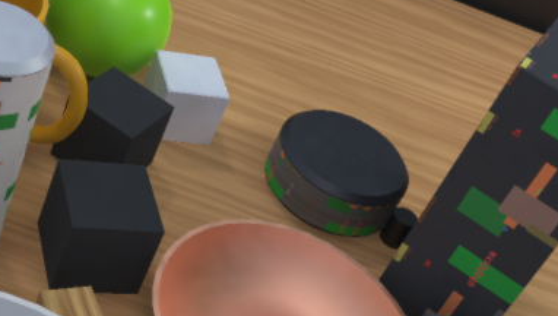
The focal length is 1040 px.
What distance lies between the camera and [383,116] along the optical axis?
75.9cm

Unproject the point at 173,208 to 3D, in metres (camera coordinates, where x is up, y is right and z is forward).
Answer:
(-0.029, -0.061, 0.600)

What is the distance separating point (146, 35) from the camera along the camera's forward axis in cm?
63.0

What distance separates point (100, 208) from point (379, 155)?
212 millimetres

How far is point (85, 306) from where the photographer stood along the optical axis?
0.49 meters

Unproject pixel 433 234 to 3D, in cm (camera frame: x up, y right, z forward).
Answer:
(-4.0, 8.0, 55.8)

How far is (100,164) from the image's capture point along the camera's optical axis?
53.1 cm

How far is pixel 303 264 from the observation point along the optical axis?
1.889 ft

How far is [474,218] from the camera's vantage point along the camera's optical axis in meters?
0.54

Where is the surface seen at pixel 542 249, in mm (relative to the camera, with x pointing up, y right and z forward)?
(-45, 128, 532)

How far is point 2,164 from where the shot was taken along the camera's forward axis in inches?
18.16

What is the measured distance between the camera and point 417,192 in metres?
0.70

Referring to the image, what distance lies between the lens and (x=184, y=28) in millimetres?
749
